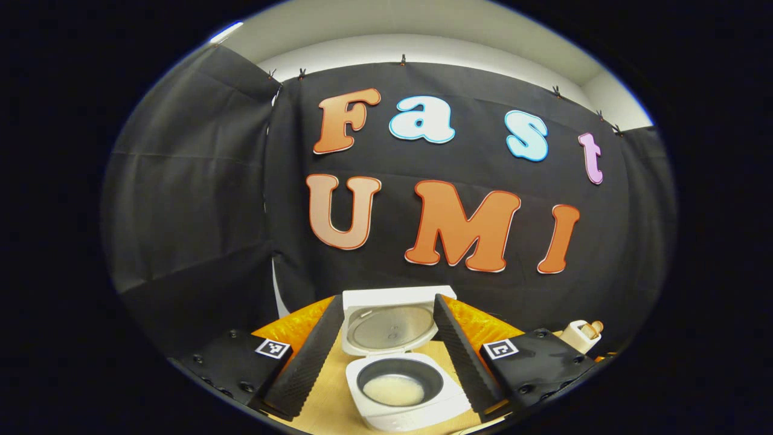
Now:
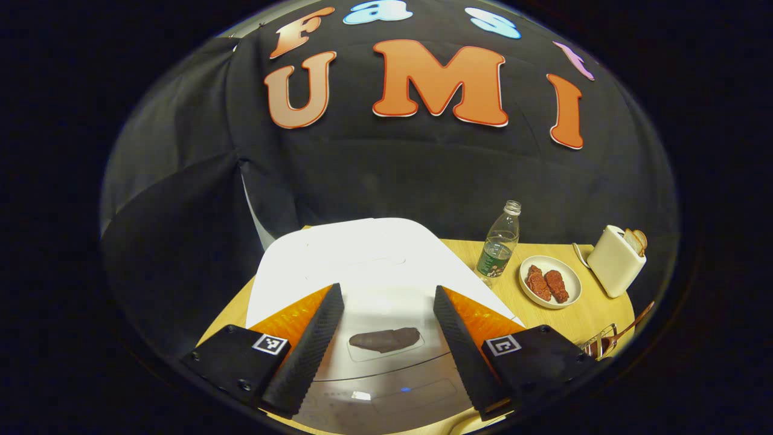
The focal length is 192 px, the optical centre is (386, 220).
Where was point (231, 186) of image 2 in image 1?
[263, 272]
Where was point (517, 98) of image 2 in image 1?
[518, 245]
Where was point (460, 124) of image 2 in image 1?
[468, 271]
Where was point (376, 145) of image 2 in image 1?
[402, 279]
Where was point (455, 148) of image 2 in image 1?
[460, 287]
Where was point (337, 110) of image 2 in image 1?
[373, 243]
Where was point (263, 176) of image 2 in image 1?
[292, 268]
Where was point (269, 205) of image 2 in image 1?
[293, 292]
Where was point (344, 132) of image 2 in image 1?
[377, 264]
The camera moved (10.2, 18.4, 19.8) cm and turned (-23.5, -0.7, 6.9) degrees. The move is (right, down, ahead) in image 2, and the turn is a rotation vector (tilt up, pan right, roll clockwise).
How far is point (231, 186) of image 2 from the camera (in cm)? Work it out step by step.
Match in image 1: (263, 272)
Lens distortion: too large to triangulate
Depth by eye ~ 60.0 cm
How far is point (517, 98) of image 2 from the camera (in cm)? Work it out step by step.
Match in image 1: (518, 245)
Lens distortion: too large to triangulate
Depth by eye ~ 31.3 cm
